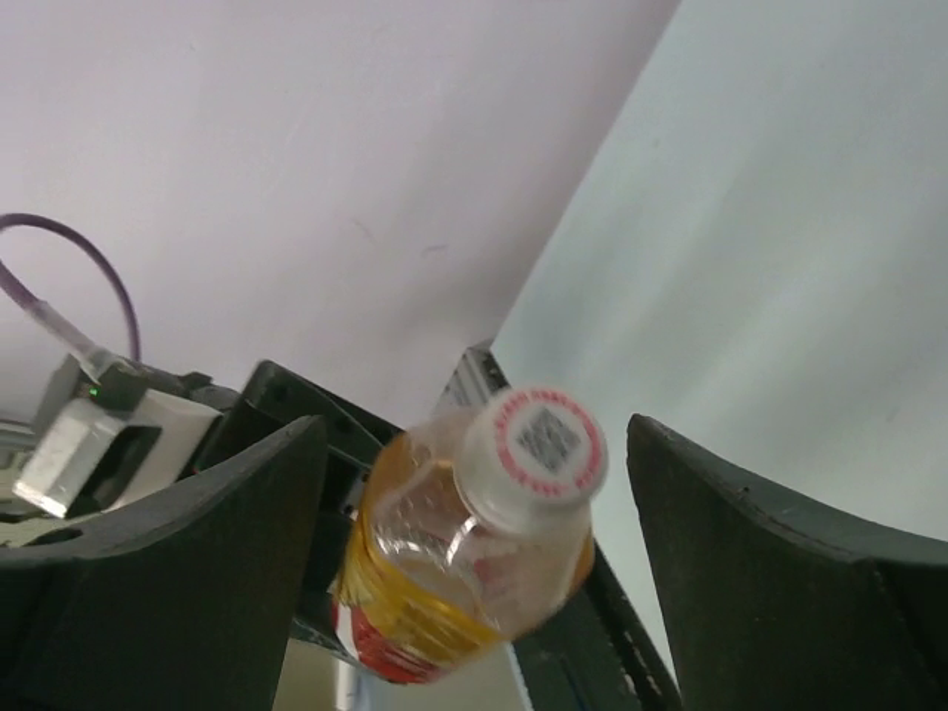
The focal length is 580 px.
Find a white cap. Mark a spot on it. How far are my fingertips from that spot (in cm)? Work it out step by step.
Where the fingertips would meet: pixel (475, 424), depth ≈ 14.9 cm
White cap: pixel (531, 462), depth ≈ 12.5 cm
Forward = object depth - fingertip depth = 12.5 - 14.9 = -2.4 cm
Right of the fingertips ≈ 1.2 cm
Down from the fingertips ≈ 0.6 cm
Straight-line distance = sqrt(forward^2 + right^2 + down^2) = sqrt((-2.4)^2 + 1.2^2 + 0.6^2) = 2.7 cm
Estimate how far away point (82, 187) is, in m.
0.635
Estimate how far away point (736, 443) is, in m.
0.426
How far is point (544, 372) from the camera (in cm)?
68.0
